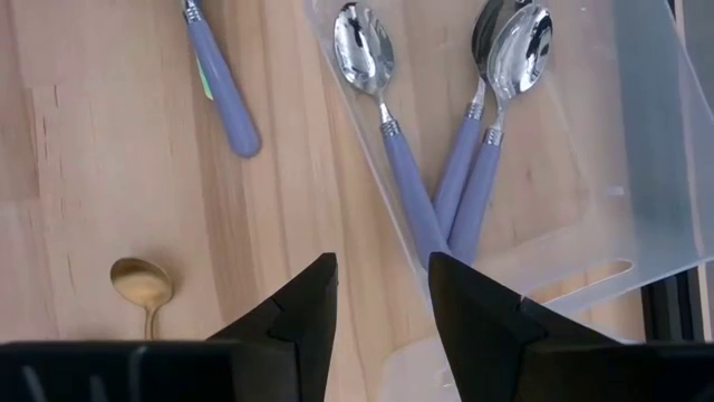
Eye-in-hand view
Centering the tool tip on the lavender handle near [243, 140] calls for a sideways translation of 8.1 centimeters to the left.
From the end effector fingertips to the gold spoon near [142, 283] it is 18.7 centimeters.
Seen from the wrist camera, the lavender handle near [243, 140] sits off the gripper axis vertically, at 1.3 centimeters up.
In this image, the depth of the lavender handle near [243, 140] is roughly 22.8 centimeters.
